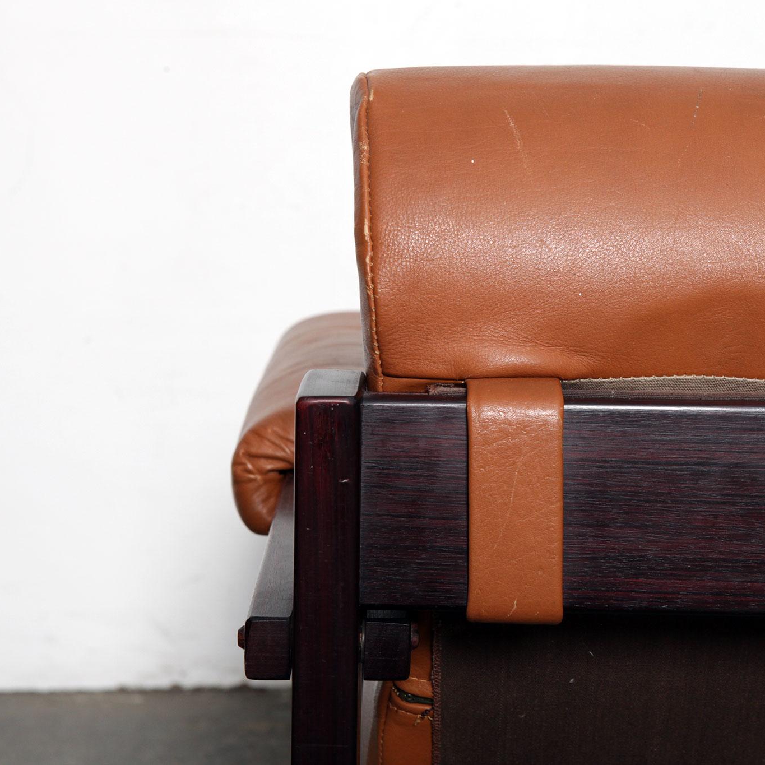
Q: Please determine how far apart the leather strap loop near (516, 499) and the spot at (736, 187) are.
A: 23.5 centimeters.
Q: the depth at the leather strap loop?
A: 95.3 centimeters.
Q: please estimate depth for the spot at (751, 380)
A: 99.1 centimeters.
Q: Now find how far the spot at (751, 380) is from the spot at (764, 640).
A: 19.0 centimeters.
